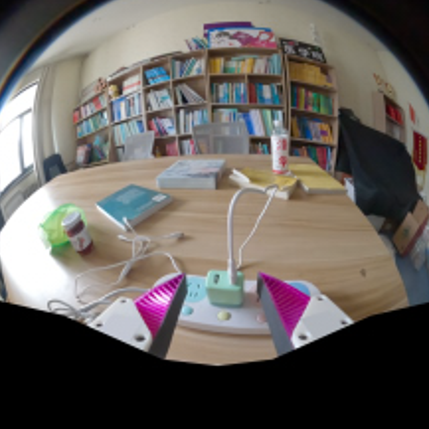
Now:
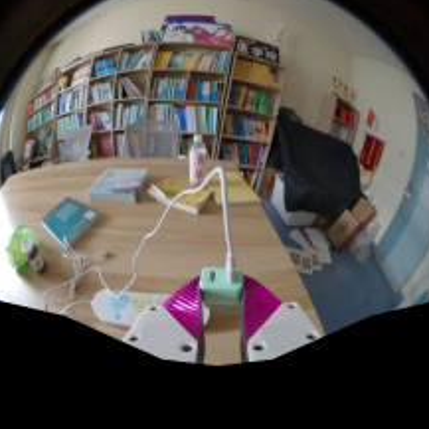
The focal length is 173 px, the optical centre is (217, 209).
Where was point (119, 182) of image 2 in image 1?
[195, 169]
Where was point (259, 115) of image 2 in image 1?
[322, 116]
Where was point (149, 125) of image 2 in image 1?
[215, 128]
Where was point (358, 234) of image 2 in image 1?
[418, 238]
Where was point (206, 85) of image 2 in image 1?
[266, 88]
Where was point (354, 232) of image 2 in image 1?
[415, 236]
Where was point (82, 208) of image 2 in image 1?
[149, 192]
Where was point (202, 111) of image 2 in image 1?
[267, 114]
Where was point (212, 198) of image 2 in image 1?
[299, 186]
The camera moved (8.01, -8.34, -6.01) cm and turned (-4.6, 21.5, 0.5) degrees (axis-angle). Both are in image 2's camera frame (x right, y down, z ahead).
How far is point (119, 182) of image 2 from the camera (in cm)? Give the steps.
Match in image 1: (195, 169)
Lens distortion: too large to triangulate
Estimated depth ≈ 57.0 cm
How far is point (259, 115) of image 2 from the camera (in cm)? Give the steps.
Match in image 1: (322, 116)
Lens distortion: too large to triangulate
Estimated depth ≈ 179.9 cm
